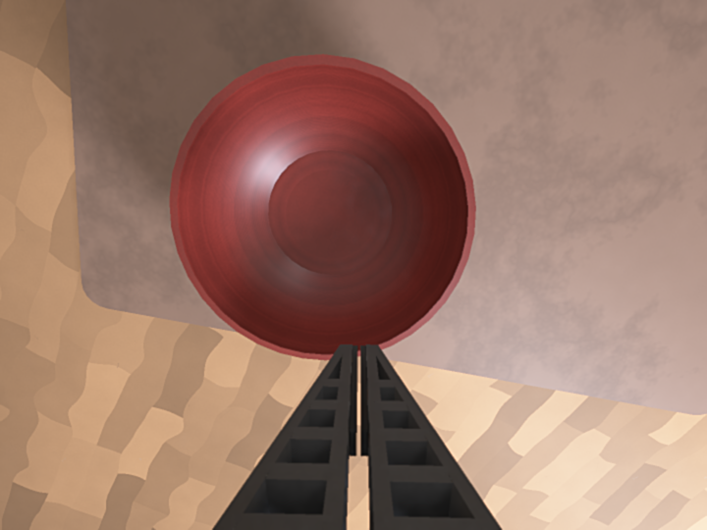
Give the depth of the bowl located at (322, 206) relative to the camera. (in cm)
15.6 centimetres or so.
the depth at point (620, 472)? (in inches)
It's roughly 8.8 inches from the lens.
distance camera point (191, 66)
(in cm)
14.0 centimetres from the camera.
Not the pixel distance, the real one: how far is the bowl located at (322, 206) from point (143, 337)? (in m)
About 0.138 metres.
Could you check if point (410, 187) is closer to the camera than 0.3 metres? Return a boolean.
True
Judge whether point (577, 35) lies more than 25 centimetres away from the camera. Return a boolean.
False
